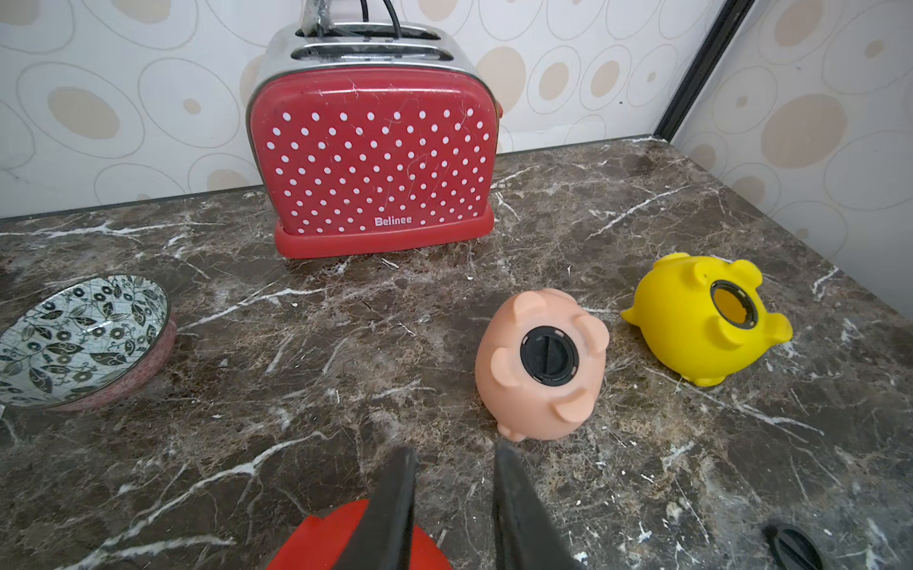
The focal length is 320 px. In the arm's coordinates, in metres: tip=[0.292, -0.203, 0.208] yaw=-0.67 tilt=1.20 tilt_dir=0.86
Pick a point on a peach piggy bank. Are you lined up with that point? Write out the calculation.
Peach piggy bank: at (540, 359)
Spot straight below the gripper: (428, 540)
Offset right in the picture ≈ 0.077 m
Offset up in the picture ≈ 0.095 m
Picture right, in the arm's axes = (cos(yaw), sin(yaw)) = (cos(-0.67), sin(-0.67)) = (0.784, -0.621)
Picture up, in the arm's axes = (-sin(yaw), cos(yaw)) = (0.621, 0.784)
Move = offset right × picture right + offset up × picture up = 0.077 × (0.784, -0.621) + 0.095 × (0.621, 0.784) = (0.119, 0.027) m
Goal = tip + move = (0.292, -0.203) + (0.119, 0.027) = (0.411, -0.176) m
Distance to move = √(0.119² + 0.027²) = 0.122 m
Lined up (within 0.02 m)? 0.122 ≥ 0.02, so no
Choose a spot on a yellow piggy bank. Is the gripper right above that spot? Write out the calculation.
Yellow piggy bank: at (708, 327)
Spot straight below the gripper: (428, 540)
Offset right in the picture ≈ 0.235 m
Offset up in the picture ≈ 0.132 m
Picture right, in the arm's axes = (cos(yaw), sin(yaw)) = (cos(-0.67), sin(-0.67)) = (0.784, -0.621)
Picture up, in the arm's axes = (-sin(yaw), cos(yaw)) = (0.621, 0.784)
Move = offset right × picture right + offset up × picture up = 0.235 × (0.784, -0.621) + 0.132 × (0.621, 0.784) = (0.266, -0.042) m
Goal = tip + move = (0.292, -0.203) + (0.266, -0.042) = (0.558, -0.245) m
Distance to move = √(0.266² + (-0.042)²) = 0.269 m
Lined up (within 0.02 m)? 0.269 ≥ 0.02, so no
